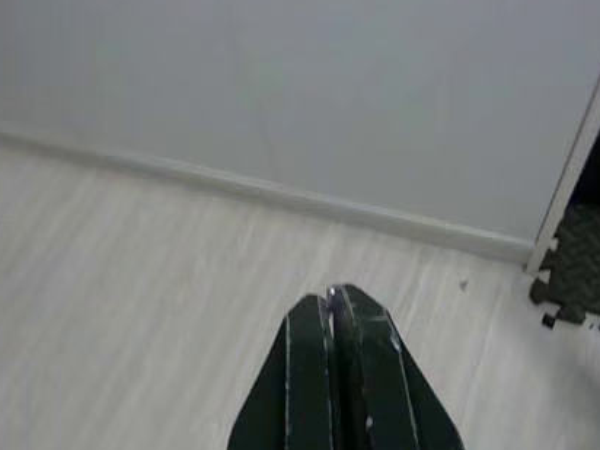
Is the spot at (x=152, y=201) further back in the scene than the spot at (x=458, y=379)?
yes
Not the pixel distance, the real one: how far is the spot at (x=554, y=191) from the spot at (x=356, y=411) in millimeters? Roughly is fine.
682
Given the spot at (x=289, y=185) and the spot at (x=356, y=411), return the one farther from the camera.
spot at (x=289, y=185)
